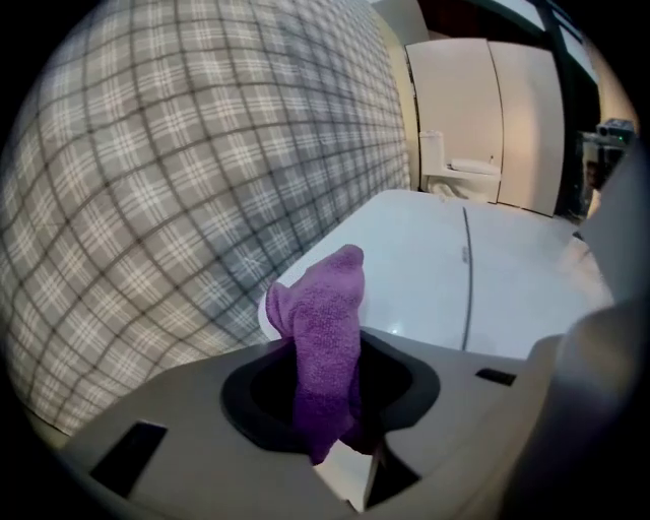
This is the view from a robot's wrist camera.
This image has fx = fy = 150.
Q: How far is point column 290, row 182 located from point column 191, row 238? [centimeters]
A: Best guess: 19.4 centimetres.
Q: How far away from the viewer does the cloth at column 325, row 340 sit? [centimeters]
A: It's 7.6 centimetres away.
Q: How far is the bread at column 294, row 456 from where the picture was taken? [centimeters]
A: I don't see any bread in this image.
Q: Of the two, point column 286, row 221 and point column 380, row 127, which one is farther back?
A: Point column 380, row 127 is further.
